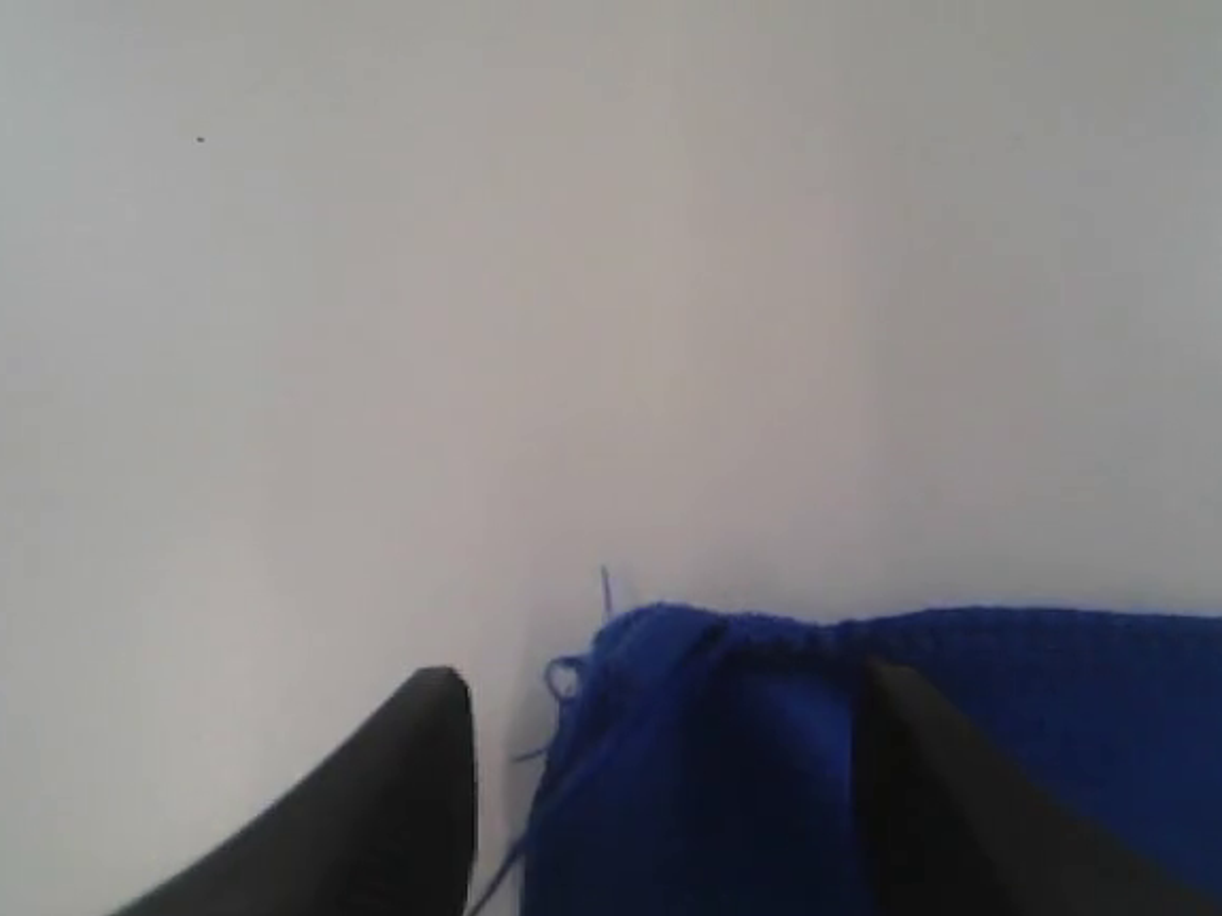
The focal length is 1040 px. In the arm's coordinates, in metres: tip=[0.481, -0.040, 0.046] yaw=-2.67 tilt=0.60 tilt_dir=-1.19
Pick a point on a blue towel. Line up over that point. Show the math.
Blue towel: pixel (1078, 704)
Spot straight below the gripper: (652, 739)
Gap right in the picture ≈ 0.060 m
Gap up in the picture ≈ 0.004 m
Picture right, in the arm's axes = (cos(yaw), sin(yaw)) = (cos(-2.67), sin(-2.67)) = (-0.891, -0.454)
Picture up, in the arm's axes = (-sin(yaw), cos(yaw)) = (0.454, -0.891)
Move = gap right · picture right + gap up · picture up = 0.060 · (-0.891, -0.454) + 0.004 · (0.454, -0.891) = (-0.052, -0.031) m
Goal = tip + move = (0.481, -0.040) + (-0.052, -0.031) = (0.429, -0.071) m
Distance to move = √((-0.052)² + (-0.031)²) = 0.061 m
Lined up already (within 0.02 m)? 0.061 ≥ 0.02, so no
